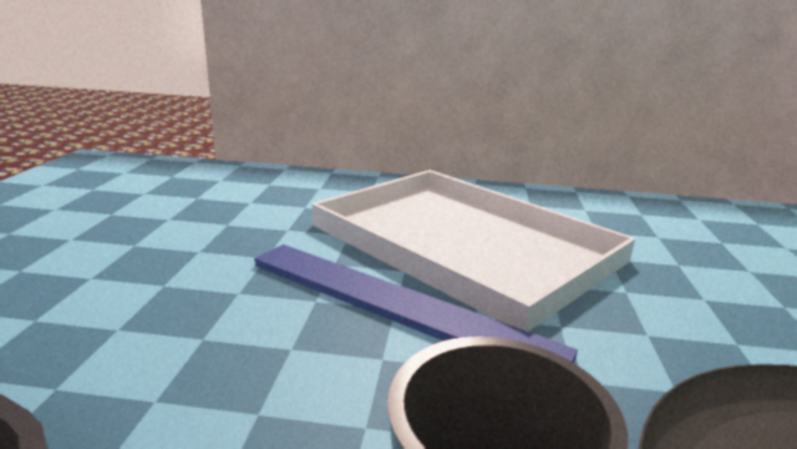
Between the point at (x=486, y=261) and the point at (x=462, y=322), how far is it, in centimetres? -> About 8.8 cm.
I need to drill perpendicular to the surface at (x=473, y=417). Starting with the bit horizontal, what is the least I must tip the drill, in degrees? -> About 8°.
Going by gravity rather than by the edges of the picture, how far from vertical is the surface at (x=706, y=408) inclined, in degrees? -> About 69°.
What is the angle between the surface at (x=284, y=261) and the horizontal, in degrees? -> About 1°.
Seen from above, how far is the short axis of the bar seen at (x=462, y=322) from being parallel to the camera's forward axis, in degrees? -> About 33°.
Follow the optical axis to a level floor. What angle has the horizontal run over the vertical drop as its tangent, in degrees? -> About 67°.
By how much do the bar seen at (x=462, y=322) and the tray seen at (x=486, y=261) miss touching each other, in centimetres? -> About 0.6 cm.
